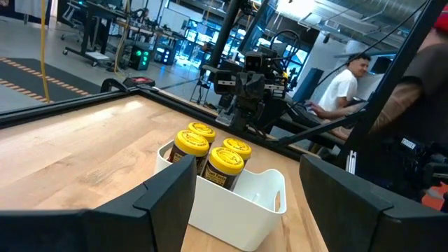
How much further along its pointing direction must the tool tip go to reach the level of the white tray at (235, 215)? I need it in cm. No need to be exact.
14 cm

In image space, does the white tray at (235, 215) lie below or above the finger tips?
below

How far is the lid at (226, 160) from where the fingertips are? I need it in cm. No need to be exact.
19 cm

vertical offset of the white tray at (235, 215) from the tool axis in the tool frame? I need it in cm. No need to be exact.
16 cm down

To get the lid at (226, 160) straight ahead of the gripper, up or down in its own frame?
down

